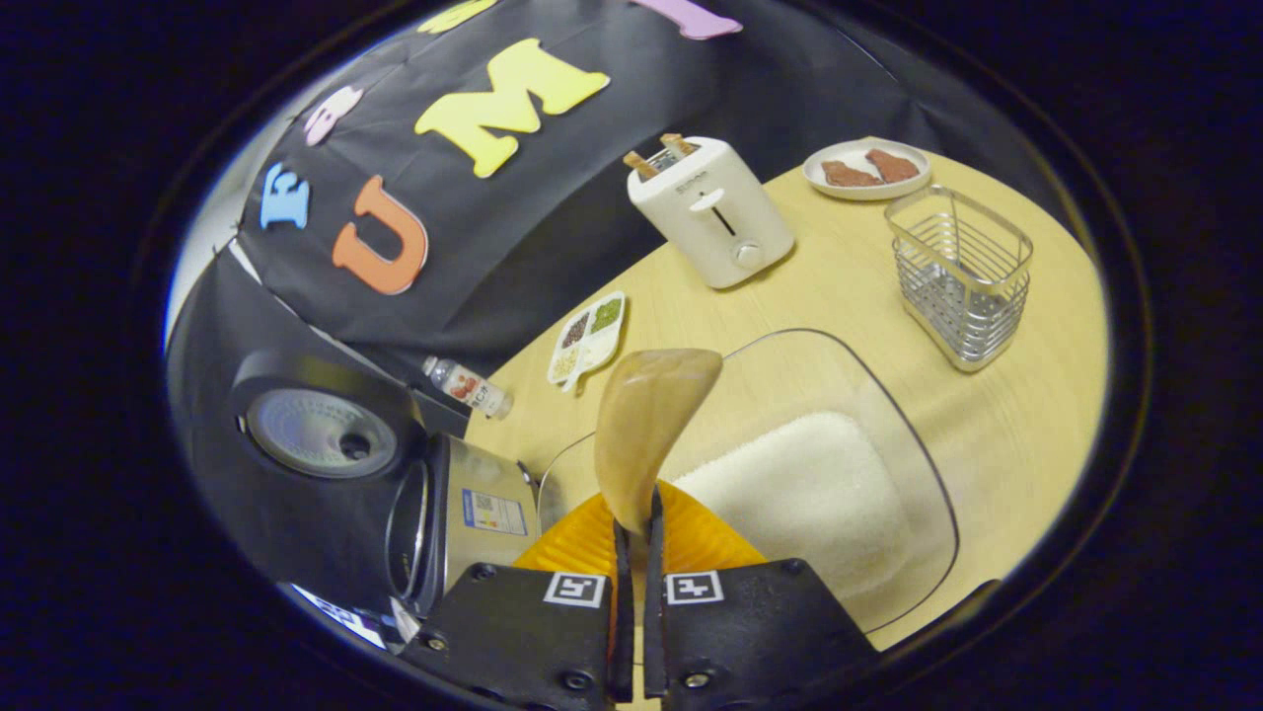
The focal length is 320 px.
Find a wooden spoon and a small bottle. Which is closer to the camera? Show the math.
Wooden spoon: pixel (659, 383), depth ≈ 8.4 cm
Small bottle: pixel (454, 378), depth ≈ 49.7 cm
Comparison: 8.4 < 49.7
Closer to the camera: wooden spoon
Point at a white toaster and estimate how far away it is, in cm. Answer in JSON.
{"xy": [695, 191], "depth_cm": 25.0}
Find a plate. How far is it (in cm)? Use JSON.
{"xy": [861, 194], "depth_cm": 25.6}
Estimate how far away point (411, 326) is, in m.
0.712
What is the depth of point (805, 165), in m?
0.344
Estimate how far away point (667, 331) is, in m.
0.404
